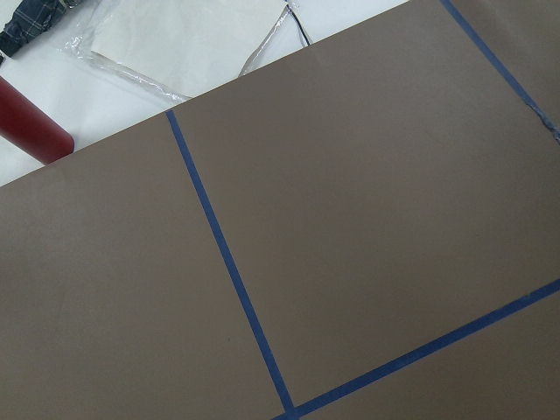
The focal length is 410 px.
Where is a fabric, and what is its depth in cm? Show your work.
Pixel: (191, 45)
Opposite edges: (92, 48), (256, 48)
Size in pixels = 256 - 92 = 164 px
Physical size ≈ 29.4 cm
Depth = focal length × physical size / size in pixels = 410 × 29.4 / 164 = 73.5 cm
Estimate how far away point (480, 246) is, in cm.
43.8
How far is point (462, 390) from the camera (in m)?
0.395
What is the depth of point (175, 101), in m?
0.660
